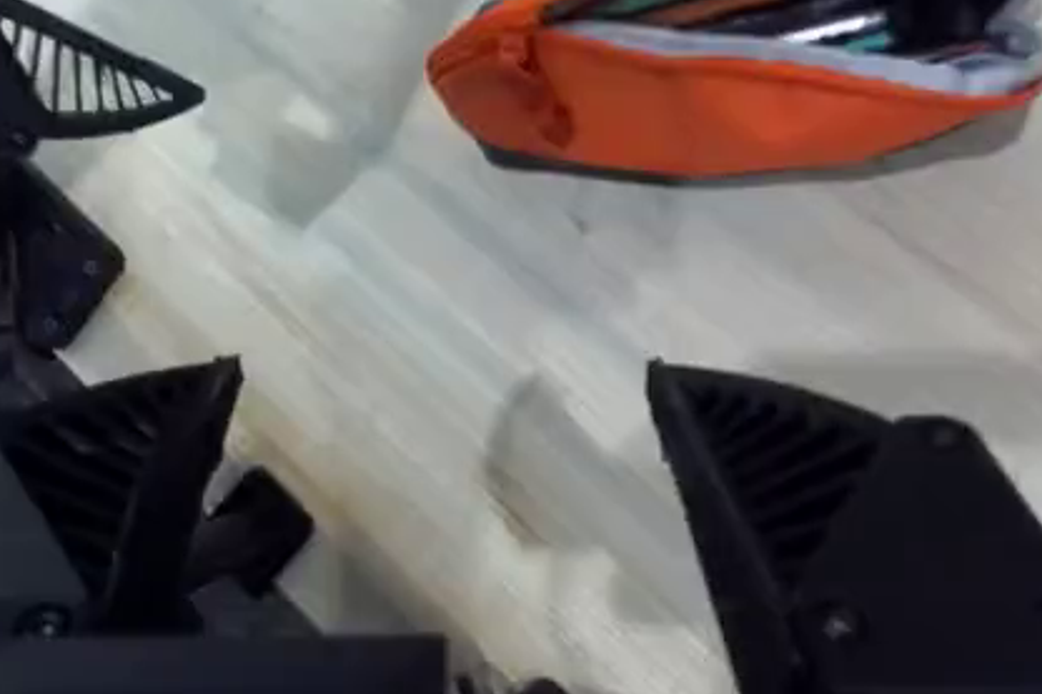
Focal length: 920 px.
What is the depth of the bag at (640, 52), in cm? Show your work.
True span ≈ 22.7 cm
Edge pixels: (426, 74), (1037, 12)
Span in pixels = sqrt((1037 - 426)^2 + (74 - 12)^2) = 614 px
Distance = focal length * true span / span in pixels = 920 * 22.7 / 614 = 34.0 cm
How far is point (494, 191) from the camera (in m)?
0.433
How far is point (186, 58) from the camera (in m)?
0.486
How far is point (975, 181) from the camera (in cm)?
37.1
